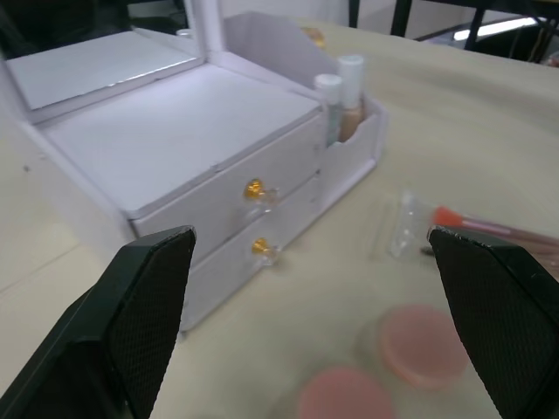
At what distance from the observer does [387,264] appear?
27.8 cm

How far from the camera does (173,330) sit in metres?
0.08

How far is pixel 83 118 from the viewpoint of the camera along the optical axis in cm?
22.9

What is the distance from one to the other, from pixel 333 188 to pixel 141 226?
0.20m

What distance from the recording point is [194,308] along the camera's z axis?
0.718 feet

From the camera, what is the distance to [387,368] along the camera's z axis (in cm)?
21.3

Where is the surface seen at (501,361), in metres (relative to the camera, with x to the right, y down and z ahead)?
(0.045, 0.032, 0.070)

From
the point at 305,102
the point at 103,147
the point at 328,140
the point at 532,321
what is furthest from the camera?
the point at 328,140

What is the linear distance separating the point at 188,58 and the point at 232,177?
0.15 metres

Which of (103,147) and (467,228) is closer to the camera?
(103,147)

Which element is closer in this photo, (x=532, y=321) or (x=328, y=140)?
(x=532, y=321)

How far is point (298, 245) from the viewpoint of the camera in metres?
0.29

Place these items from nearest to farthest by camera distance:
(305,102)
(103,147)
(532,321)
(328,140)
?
(532,321) < (103,147) < (305,102) < (328,140)

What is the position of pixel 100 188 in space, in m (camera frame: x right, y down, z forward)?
(-0.089, -0.008, 0.168)

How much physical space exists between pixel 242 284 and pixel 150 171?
11.4 cm

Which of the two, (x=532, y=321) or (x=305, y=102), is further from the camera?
(x=305, y=102)

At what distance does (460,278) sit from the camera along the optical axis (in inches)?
3.37

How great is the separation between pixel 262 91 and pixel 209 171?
0.10 m

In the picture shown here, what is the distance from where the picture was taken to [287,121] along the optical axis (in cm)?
22.3

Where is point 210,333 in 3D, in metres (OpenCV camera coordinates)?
(-0.049, 0.087, 0.232)

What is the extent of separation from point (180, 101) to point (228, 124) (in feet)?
0.17

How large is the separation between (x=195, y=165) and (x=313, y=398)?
0.14 meters

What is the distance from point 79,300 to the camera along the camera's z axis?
62 mm
